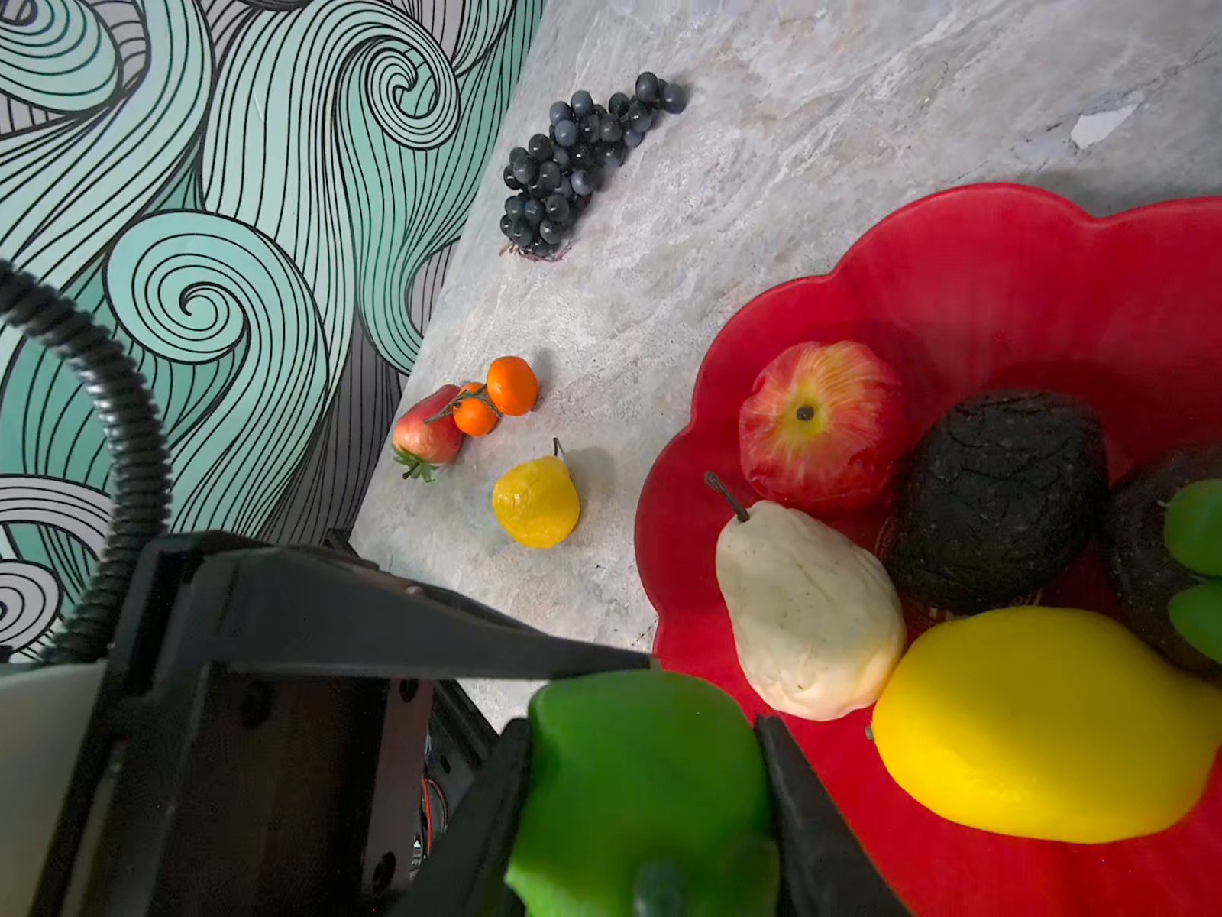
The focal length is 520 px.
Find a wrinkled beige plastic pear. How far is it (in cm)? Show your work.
Position in the image: (807, 590)
Edge pixels: (727, 608), (882, 566)
Span in the image = sqrt((882 - 727)^2 + (608 - 566)^2) = 161 px
Real span ≈ 5.8 cm
Distance = focal length * real span / span in the image = 520 * 5.8 / 161 = 18.7 cm
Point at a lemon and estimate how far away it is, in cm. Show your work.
Position in the image: (1042, 730)
Edge pixels: (999, 833), (1101, 615)
Span in the image = sqrt((1101 - 999)^2 + (833 - 615)^2) = 241 px
Real span ≈ 6.3 cm
Distance = focal length * real span / span in the image = 520 * 6.3 / 241 = 13.6 cm
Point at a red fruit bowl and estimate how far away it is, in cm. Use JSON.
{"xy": [1179, 310], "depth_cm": 16.1}
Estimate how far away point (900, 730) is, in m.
0.16
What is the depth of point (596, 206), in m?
0.43
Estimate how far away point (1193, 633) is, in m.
0.12
